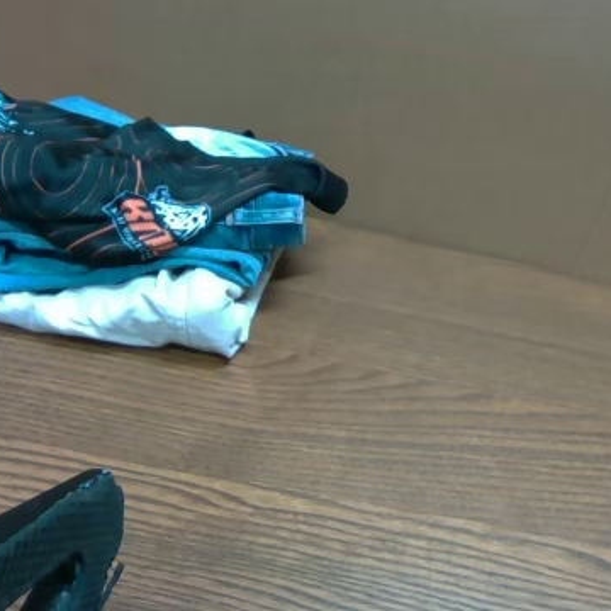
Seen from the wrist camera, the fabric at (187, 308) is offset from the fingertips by 12.5cm left.
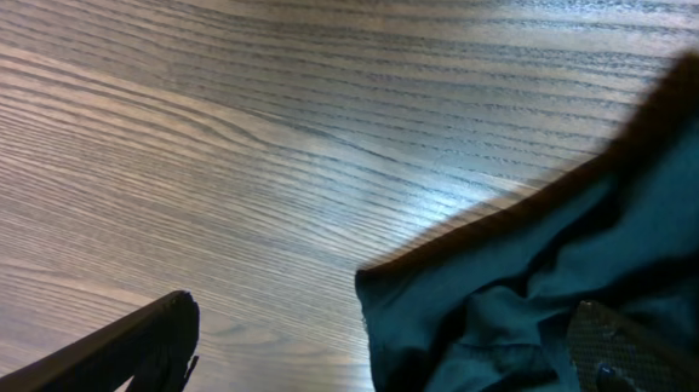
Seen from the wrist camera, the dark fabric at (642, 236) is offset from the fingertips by 10.7cm right.
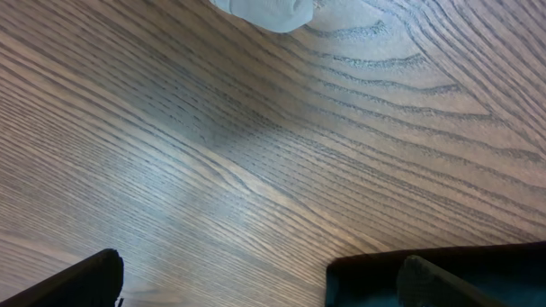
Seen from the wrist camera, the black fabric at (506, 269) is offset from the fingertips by 19.9cm right.
